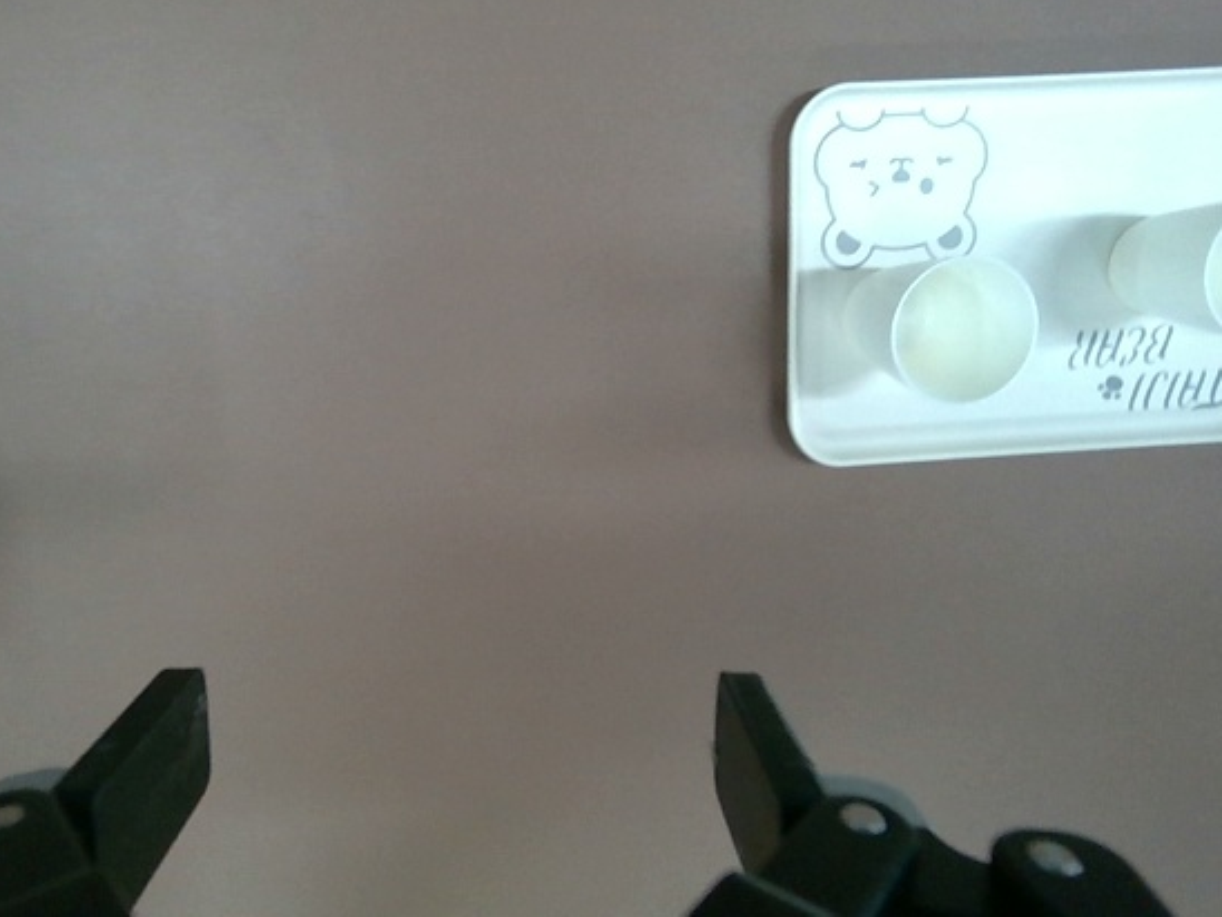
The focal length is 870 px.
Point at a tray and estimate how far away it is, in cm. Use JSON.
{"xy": [1040, 168], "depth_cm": 50.5}
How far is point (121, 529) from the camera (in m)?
0.52
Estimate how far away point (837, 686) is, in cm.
56.0
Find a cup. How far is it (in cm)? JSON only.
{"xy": [951, 326], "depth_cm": 48.9}
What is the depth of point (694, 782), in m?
0.57
